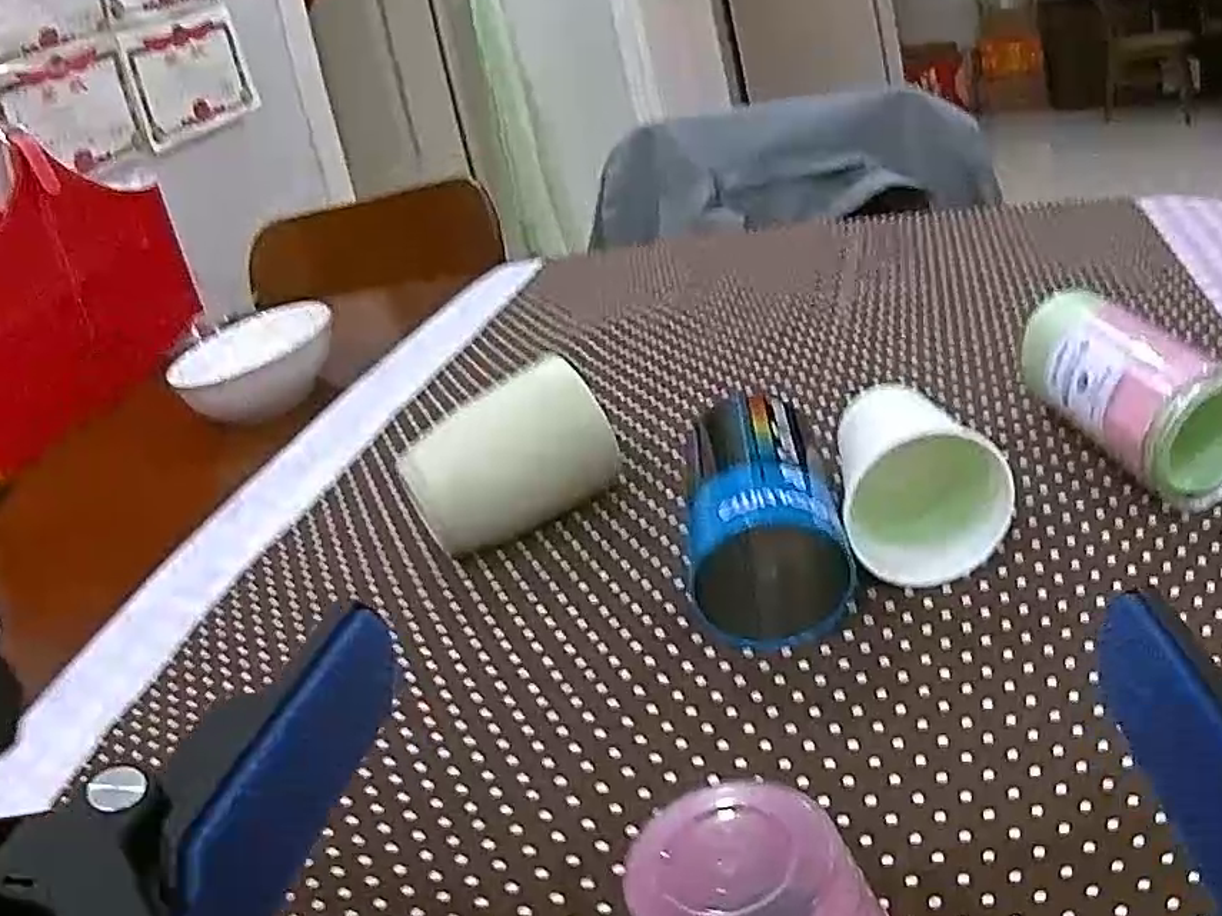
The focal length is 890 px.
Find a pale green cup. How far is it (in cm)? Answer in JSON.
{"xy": [513, 472], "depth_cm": 44.2}
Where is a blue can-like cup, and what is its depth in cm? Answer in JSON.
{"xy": [763, 522], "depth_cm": 33.6}
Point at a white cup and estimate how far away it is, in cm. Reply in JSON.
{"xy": [928, 486], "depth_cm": 37.2}
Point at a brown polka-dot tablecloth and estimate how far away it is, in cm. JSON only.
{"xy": [1028, 758], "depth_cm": 27.7}
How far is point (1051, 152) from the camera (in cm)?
374.9
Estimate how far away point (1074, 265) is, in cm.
66.5
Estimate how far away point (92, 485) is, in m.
0.63
